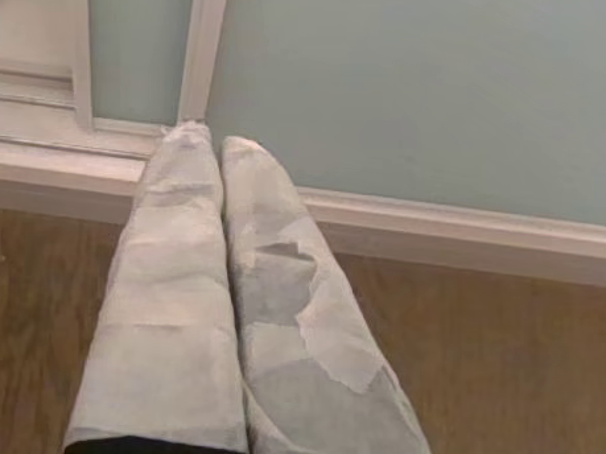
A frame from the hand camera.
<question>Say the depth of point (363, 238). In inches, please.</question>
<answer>29.9 in</answer>
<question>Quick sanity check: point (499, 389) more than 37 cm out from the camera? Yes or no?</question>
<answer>yes</answer>
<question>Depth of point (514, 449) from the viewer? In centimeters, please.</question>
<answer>74.7 cm</answer>
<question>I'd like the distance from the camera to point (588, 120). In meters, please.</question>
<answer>0.615 m</answer>
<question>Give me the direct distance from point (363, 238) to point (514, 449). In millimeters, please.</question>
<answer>209 mm</answer>
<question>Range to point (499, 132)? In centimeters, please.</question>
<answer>62.7 cm</answer>
